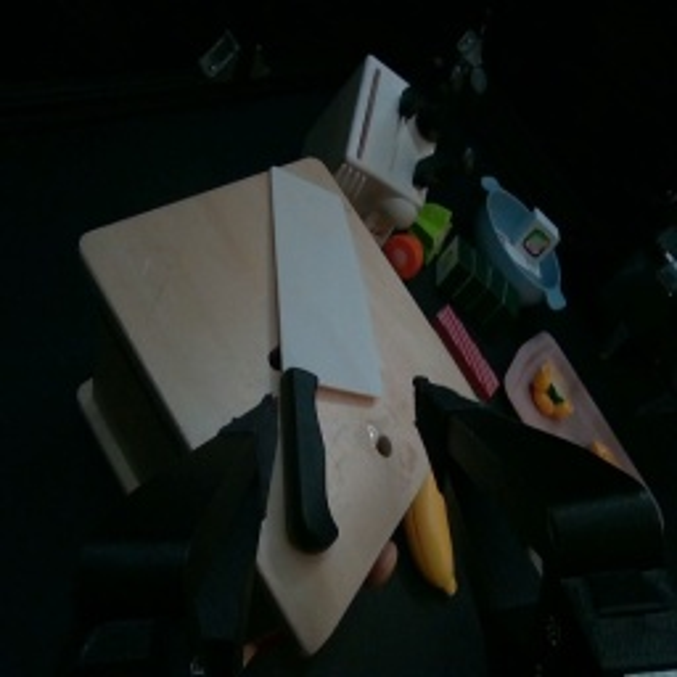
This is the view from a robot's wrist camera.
**Question:** Which one's further back, the surface at (398, 241) or the surface at (413, 450)?
**Answer:** The surface at (398, 241).

**Question:** I need the actual distance from the surface at (226, 408) to the surface at (551, 337), not the on-screen one.
**Answer:** 493 mm.

**Question:** between the surface at (382, 421) and the surface at (506, 138) which is further from camera
**Answer:** The surface at (506, 138).

